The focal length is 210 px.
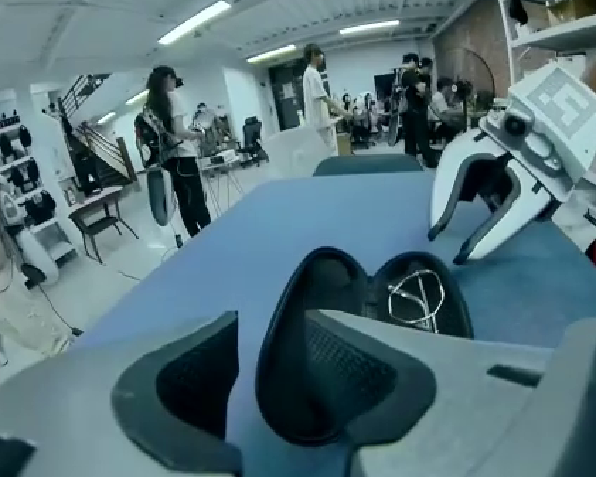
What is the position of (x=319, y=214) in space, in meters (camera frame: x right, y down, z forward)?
(0.039, -0.044, 0.391)

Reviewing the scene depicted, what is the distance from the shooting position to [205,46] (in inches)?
123.65

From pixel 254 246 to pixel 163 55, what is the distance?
5178 mm

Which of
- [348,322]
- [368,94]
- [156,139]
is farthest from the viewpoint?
[368,94]

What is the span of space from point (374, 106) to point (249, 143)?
10.150 ft

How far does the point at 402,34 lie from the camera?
3.72 m

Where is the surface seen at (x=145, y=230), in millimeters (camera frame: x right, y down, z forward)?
(-2026, -64, 2443)

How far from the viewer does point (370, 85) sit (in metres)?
4.78

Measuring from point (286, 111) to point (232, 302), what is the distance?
6311 millimetres

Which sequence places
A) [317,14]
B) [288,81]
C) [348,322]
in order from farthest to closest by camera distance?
[288,81] → [317,14] → [348,322]

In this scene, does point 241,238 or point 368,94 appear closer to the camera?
point 241,238

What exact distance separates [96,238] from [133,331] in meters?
3.52

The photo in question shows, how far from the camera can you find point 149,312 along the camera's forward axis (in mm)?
234

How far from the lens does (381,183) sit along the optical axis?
46.1 cm

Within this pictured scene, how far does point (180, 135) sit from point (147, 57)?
3657 mm

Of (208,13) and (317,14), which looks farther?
(317,14)

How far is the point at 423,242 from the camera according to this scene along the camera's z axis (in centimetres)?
28.2

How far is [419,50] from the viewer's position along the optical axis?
4028 millimetres

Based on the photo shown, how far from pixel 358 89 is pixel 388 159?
19.379 feet

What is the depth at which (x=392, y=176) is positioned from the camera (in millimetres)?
484

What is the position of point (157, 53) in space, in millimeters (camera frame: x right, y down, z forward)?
(-2669, -3555, 2680)

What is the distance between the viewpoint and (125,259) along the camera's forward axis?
1881 mm

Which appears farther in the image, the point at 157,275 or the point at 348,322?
the point at 157,275
